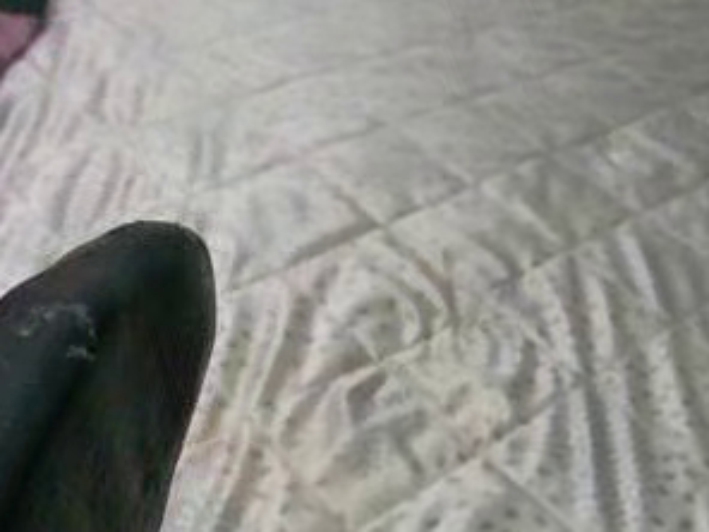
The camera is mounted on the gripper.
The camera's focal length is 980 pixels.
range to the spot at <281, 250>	68.7 centimeters
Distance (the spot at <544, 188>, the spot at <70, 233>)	36.0 centimeters
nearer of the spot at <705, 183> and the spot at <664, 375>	the spot at <664, 375>
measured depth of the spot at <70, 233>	67.5 centimeters
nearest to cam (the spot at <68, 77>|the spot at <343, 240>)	the spot at <343, 240>
